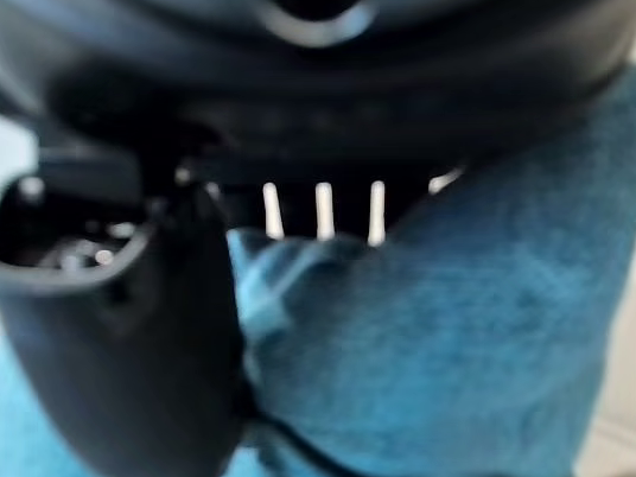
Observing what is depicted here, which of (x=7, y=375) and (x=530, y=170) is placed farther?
(x=7, y=375)

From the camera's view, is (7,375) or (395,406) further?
(7,375)

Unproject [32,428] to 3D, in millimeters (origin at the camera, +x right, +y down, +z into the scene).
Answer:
(-71, 47, 91)

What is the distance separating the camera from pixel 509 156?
0.218 ft

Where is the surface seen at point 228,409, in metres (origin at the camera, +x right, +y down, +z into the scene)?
(-0.018, 0.035, 0.073)

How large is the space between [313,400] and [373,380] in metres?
0.01

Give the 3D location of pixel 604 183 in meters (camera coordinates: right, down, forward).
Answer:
(0.053, -0.010, 0.063)

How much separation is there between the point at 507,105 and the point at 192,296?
0.06 meters

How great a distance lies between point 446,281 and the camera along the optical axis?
6.9cm

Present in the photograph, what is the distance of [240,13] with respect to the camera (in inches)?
1.90

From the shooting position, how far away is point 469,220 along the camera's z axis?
68mm

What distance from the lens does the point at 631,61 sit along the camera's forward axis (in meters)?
0.06

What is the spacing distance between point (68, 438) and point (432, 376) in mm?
67

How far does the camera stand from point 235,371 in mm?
74

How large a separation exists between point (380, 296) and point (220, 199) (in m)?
0.05

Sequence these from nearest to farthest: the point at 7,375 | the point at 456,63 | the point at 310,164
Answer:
the point at 456,63 < the point at 310,164 < the point at 7,375

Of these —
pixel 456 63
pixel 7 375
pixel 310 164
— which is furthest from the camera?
pixel 7 375

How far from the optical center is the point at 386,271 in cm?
7.4

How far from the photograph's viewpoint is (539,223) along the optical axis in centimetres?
6.2

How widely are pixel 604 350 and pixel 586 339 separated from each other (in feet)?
0.04

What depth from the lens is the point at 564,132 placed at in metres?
0.06

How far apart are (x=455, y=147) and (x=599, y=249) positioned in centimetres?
3.2
